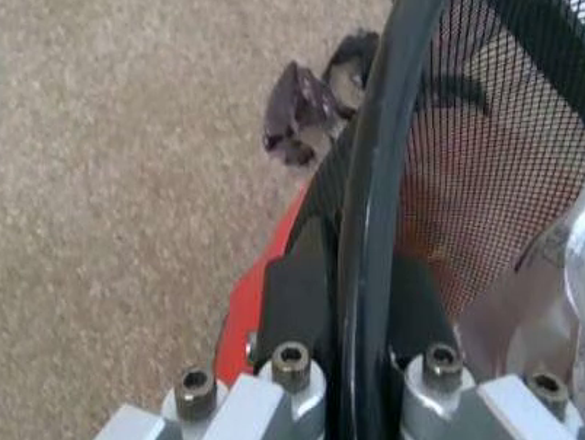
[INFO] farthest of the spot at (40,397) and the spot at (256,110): spot at (256,110)
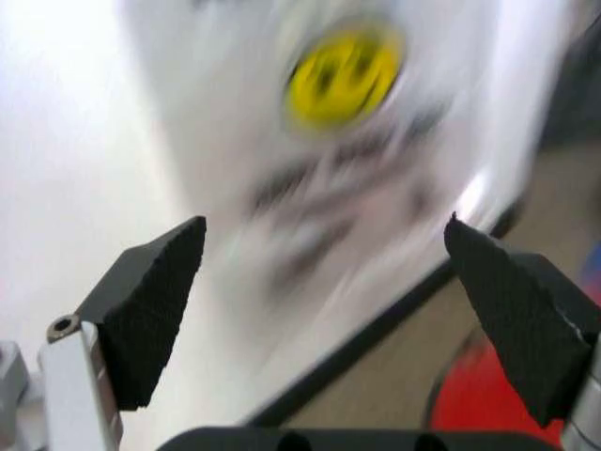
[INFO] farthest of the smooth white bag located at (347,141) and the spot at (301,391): spot at (301,391)
